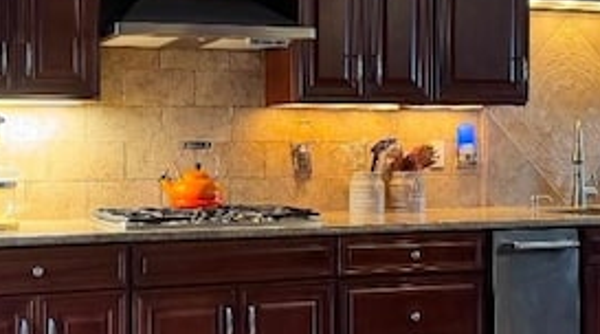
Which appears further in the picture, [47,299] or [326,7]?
[326,7]

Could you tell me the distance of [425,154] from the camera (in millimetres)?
4289

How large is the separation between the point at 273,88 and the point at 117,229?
1058 millimetres

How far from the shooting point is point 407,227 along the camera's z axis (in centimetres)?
365

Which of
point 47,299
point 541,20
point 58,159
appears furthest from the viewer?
point 541,20

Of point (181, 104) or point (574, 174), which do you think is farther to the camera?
point (574, 174)

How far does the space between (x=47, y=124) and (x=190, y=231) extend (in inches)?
33.2

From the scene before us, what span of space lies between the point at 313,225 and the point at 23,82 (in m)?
1.17

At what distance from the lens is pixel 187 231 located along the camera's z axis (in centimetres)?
327

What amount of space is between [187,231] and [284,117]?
1.01 meters

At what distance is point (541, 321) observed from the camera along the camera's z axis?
12.7 feet

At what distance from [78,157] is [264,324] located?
102 cm

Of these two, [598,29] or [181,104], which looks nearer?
[181,104]

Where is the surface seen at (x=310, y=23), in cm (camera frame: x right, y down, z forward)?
(4, -57, 377)

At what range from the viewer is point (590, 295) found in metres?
4.01

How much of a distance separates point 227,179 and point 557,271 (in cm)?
137

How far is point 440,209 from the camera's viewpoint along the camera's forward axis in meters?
4.36

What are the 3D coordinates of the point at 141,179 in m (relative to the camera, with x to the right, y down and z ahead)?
(-0.65, 0.05, 3.86)

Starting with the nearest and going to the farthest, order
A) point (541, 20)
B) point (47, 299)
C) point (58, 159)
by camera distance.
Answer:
point (47, 299), point (58, 159), point (541, 20)

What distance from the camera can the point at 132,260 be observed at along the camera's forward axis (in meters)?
3.21

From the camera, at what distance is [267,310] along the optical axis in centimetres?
342

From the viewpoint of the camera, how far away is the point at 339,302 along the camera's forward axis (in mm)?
3551

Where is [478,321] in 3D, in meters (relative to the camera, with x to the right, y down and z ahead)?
(0.68, 0.60, 3.80)
